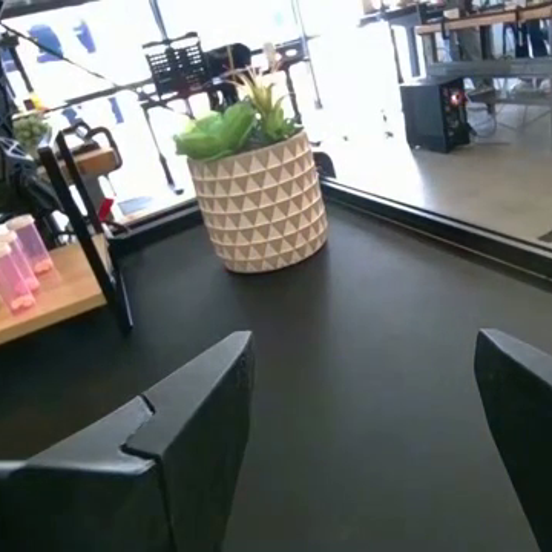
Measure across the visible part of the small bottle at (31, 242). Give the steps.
Actual size ~ 6.3 cm
Edge pixels: (17, 218), (49, 271)
Size in pixels = sqrt((49 - 17)**2 + (271 - 218)**2) = 62 px
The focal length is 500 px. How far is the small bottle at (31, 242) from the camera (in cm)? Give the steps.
Depth = focal length * actual size / size in pixels = 500 * 6.3 / 62 = 50.8 cm
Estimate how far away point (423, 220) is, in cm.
51.9
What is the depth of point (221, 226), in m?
0.507
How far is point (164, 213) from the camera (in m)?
0.727
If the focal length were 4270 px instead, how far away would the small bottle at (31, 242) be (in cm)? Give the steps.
Depth = focal length * actual size / size in pixels = 4270 * 6.3 / 62 = 433.9 cm
